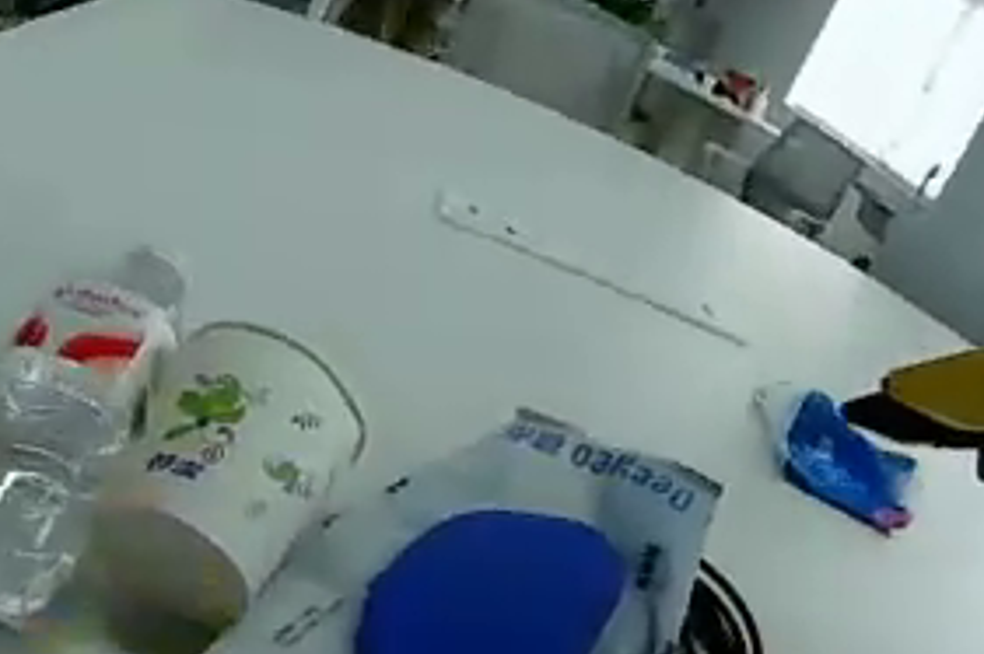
Taking the tipped paper cup as reference, the long white power strip appears on the right side in the photo.
Relative to the blue tissue pack, the long white power strip is on the left in the image.
Relative to the tipped paper cup, the long white power strip in camera depth is farther.
In image terms, the vertical direction the long white power strip must move to reach the blue tissue pack is down.
the depth move for the blue tissue pack to reach the tipped paper cup, relative to the camera, is closer
Along the image's vertical axis, the tipped paper cup is displaced from the long white power strip in this direction: down.
